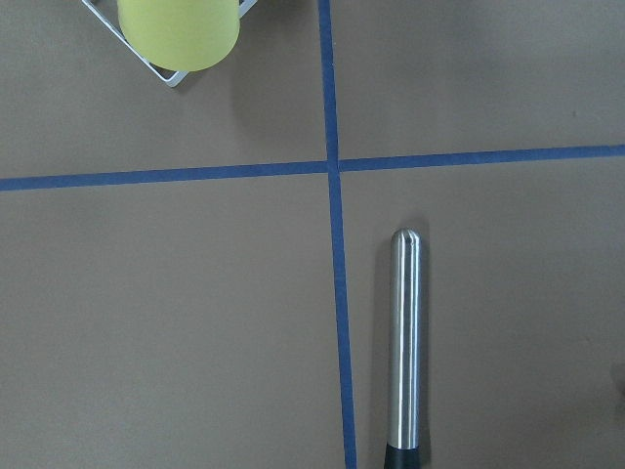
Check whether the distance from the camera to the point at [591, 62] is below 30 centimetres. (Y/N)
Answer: N
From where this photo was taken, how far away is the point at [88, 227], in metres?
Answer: Around 0.371 metres
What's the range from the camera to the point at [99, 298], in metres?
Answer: Around 0.372 metres
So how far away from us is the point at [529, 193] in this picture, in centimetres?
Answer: Around 37.9 centimetres
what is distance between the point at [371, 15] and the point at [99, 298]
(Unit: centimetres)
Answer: Around 32.3 centimetres
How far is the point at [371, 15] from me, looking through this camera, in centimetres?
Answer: Around 37.3 centimetres
